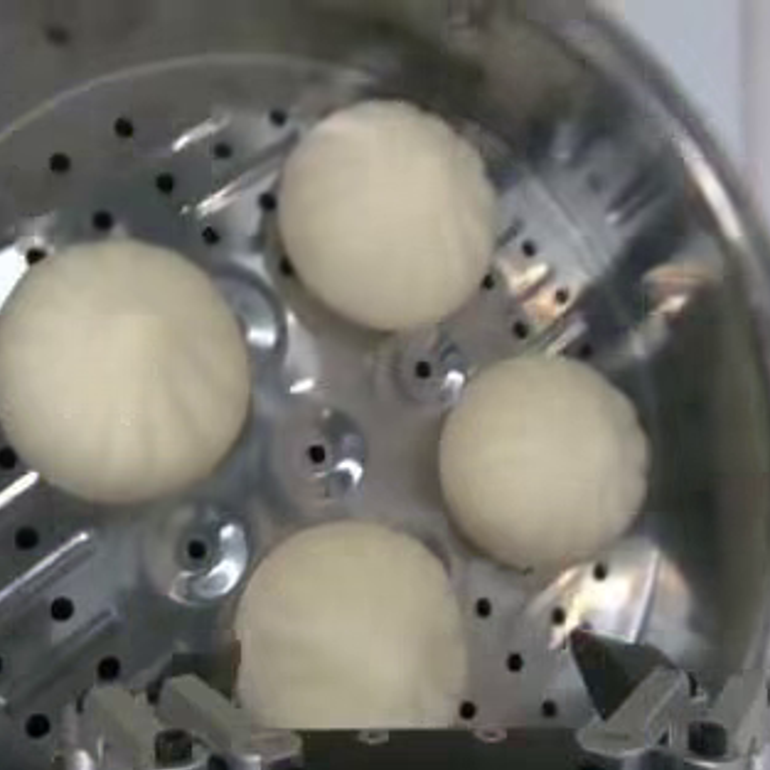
Side to side, the width of the cream-white baozi located at x=114, y=353 is about 0.067 m.
